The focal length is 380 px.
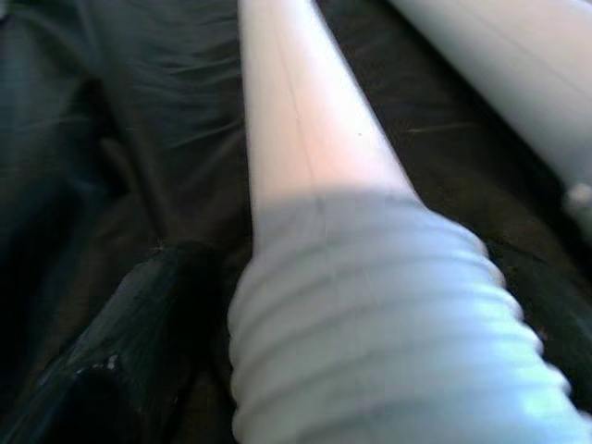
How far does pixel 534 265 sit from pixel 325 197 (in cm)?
4.2

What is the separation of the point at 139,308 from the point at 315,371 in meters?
0.03

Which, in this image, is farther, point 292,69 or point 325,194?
point 292,69

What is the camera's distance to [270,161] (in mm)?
85

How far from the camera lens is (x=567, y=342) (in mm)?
61

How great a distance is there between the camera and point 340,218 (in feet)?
0.22

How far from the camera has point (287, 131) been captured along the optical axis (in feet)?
0.28

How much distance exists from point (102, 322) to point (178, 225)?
0.05 metres

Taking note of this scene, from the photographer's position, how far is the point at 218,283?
3.37 inches

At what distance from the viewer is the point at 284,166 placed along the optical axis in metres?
0.08

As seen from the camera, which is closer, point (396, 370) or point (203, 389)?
point (396, 370)

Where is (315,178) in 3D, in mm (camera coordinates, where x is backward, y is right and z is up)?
(-75, 4, 8)

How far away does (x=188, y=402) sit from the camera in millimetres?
76

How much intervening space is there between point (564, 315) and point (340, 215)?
1.63 inches

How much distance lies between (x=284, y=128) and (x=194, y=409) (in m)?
0.07

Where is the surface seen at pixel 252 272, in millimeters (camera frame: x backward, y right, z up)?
(-66, -8, -10)

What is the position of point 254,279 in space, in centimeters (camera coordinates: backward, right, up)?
(-6.4, -0.7, -1.1)

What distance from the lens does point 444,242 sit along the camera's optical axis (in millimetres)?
65

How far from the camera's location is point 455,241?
0.07 meters
